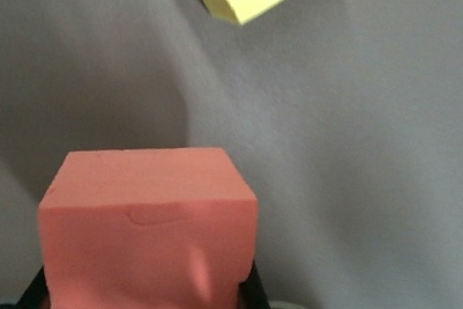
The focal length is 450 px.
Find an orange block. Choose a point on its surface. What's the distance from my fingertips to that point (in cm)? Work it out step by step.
Where the fingertips would meet: pixel (152, 290), depth ≈ 16.4 cm
Orange block: pixel (149, 230), depth ≈ 12.4 cm
Forward = object depth − fingertip depth = 12.4 − 16.4 = -4.0 cm
Right of the fingertips ≈ 0.2 cm
Down from the fingertips ≈ -3.2 cm
Distance = √(forward² + right² + down²) = √((-4.0)² + 0.2² + (-3.2)²) = 5.1 cm
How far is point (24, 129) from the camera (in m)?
0.205
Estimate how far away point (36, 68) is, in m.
0.198
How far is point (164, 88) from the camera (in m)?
0.206
